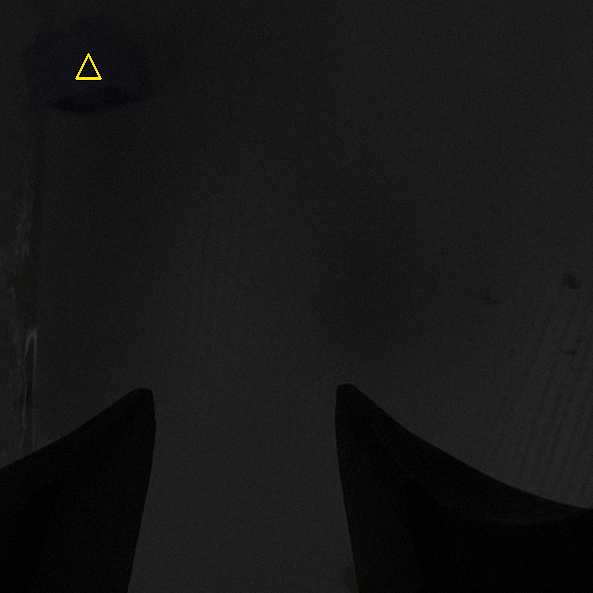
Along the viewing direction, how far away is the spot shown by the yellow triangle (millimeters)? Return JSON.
{"answer_mm": 183}
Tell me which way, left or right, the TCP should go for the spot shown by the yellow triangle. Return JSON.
{"answer": "left"}
